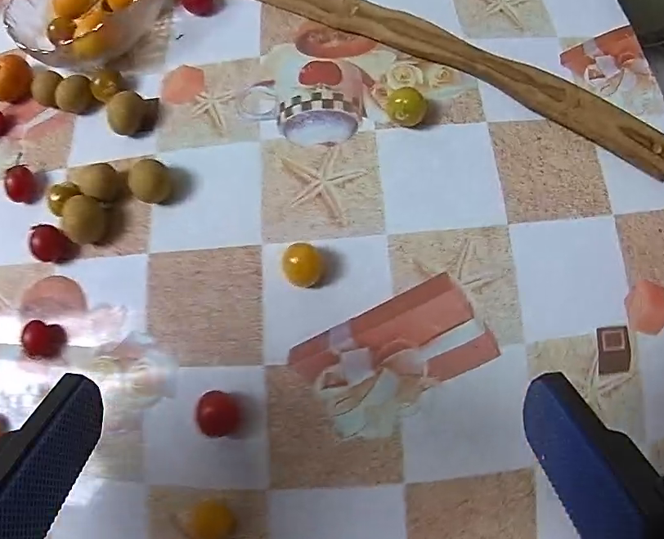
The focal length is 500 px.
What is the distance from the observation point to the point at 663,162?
0.247 m

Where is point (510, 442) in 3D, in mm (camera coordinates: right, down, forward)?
(88, 86, 227)

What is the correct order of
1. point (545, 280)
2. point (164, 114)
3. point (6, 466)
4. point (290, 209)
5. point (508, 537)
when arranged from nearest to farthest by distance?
point (6, 466) < point (508, 537) < point (545, 280) < point (290, 209) < point (164, 114)

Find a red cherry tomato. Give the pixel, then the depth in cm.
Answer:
(217, 414), 22.7 cm

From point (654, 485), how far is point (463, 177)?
0.711 ft

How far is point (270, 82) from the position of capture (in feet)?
0.957

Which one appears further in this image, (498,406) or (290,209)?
(290,209)

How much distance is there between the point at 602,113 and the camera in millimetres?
258

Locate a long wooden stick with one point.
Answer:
(406, 38)

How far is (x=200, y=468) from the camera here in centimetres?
23.6

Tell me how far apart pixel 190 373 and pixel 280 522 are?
0.293 feet

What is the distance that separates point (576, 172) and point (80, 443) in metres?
0.271

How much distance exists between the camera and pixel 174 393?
24.7 centimetres

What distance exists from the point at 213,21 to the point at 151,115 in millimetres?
83

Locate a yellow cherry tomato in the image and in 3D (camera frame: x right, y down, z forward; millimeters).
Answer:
[211,520], at (-56, 121, 215)

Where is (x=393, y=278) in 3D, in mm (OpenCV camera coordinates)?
(31, 5, 254)

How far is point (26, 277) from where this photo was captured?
27.1 centimetres

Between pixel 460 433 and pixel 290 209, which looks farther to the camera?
pixel 290 209

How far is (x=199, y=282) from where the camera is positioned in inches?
10.32

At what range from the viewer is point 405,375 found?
0.241 metres
